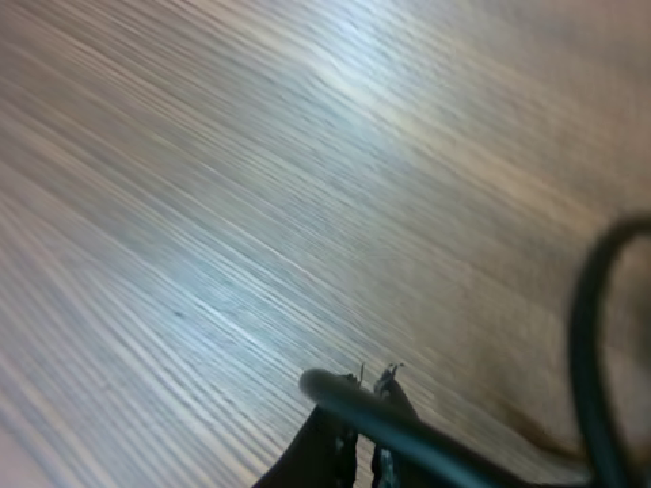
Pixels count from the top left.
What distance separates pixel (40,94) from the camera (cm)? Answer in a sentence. Pixel (40,94) is at a depth of 21.5 cm.
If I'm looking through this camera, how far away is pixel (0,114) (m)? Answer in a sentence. The z-distance from the camera to pixel (0,114) is 0.228 m.
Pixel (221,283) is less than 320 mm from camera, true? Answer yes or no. yes
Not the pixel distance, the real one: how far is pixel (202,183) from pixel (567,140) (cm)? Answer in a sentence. Pixel (567,140) lies at a distance from pixel (202,183) of about 13.3 cm.
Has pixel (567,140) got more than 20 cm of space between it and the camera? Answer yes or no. no
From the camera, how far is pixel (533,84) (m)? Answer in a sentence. Pixel (533,84) is at a depth of 0.125 m.
